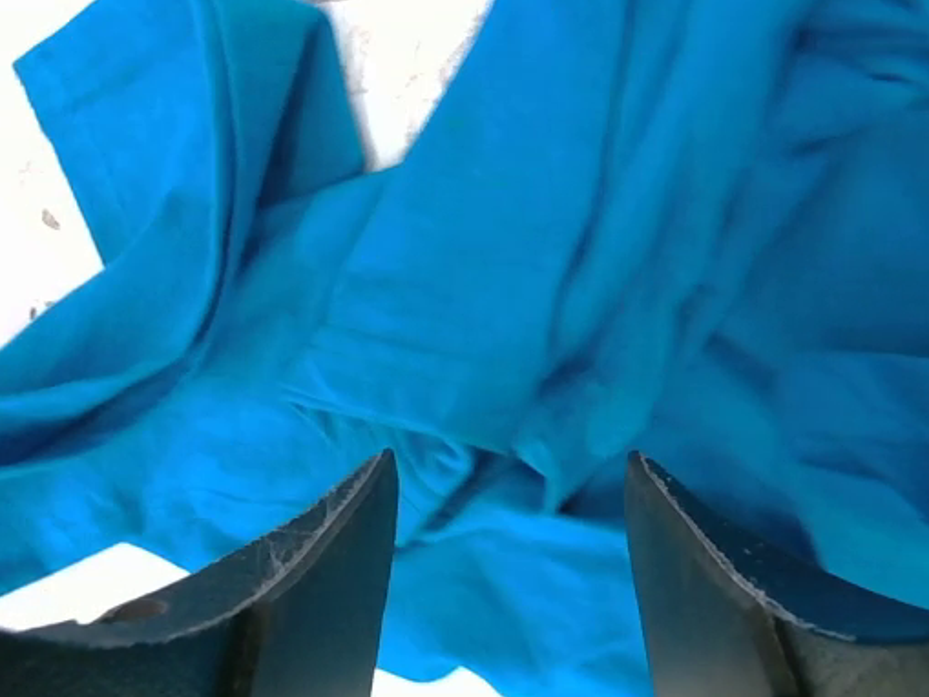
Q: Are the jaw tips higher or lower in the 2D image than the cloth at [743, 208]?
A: Lower
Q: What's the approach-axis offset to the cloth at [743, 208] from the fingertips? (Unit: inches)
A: 2.1 in
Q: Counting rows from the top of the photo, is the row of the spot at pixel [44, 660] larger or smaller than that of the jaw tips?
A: Larger
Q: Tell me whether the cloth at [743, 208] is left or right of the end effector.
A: Right
